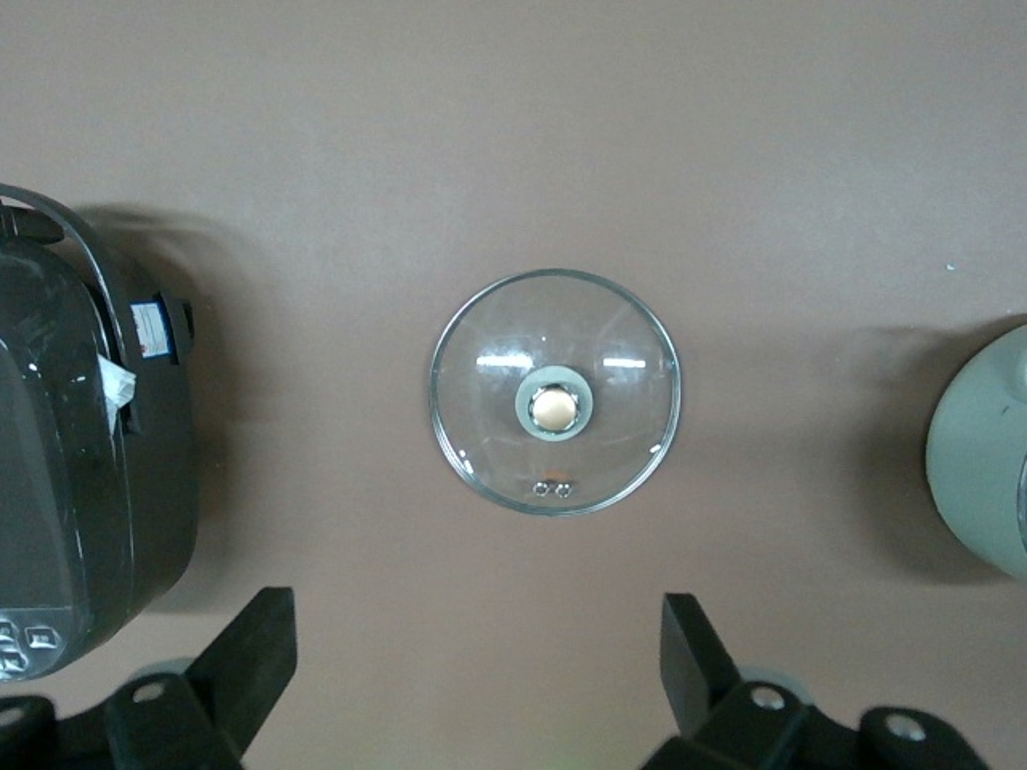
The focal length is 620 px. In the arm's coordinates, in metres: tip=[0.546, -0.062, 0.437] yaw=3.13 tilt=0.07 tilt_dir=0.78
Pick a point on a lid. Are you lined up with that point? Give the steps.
Lid: at (557, 390)
Where the gripper would land: (529, 397)
Offset right in the picture ~ 0.025 m
Offset up in the picture ~ 0.008 m
Picture right, in the arm's axes = (cos(yaw), sin(yaw)) = (cos(3.13), sin(3.13)) = (-1.000, 0.012)
Picture up, in the arm's axes = (-sin(yaw), cos(yaw)) = (-0.012, -1.000)
Move = offset right * picture right + offset up * picture up = 0.025 * (-1.000, 0.012) + 0.008 * (-0.012, -1.000) = (-0.025, -0.008) m
New position = tip + move = (0.546, -0.062) + (-0.025, -0.008) = (0.521, -0.070) m
Length of the move = sqrt((-0.025)**2 + (-0.008)**2) = 0.026 m
Lined up (within 0.02 m)? 0.026 >= 0.02, so no
